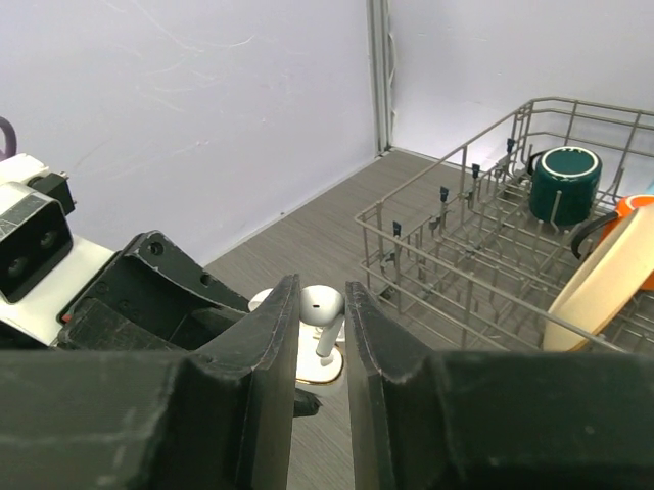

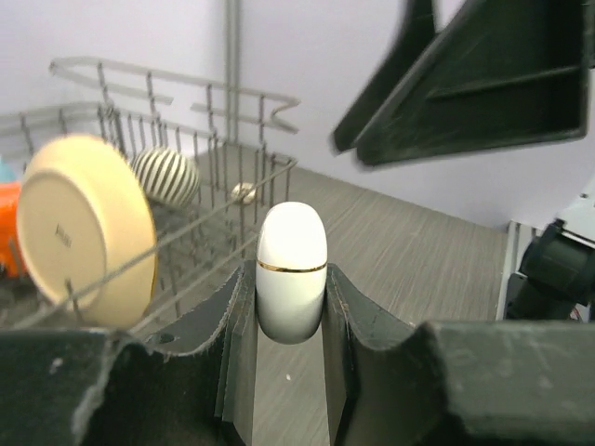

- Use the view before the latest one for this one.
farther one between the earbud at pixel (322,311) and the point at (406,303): point at (406,303)
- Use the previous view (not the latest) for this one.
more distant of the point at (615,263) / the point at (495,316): point at (495,316)
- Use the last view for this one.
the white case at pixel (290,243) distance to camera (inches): 4.4
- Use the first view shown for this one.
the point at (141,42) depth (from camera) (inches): 21.5
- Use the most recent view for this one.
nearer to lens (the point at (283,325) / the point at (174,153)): point at (283,325)
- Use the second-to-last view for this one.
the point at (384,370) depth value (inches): 2.7
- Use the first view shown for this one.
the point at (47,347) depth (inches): 7.5
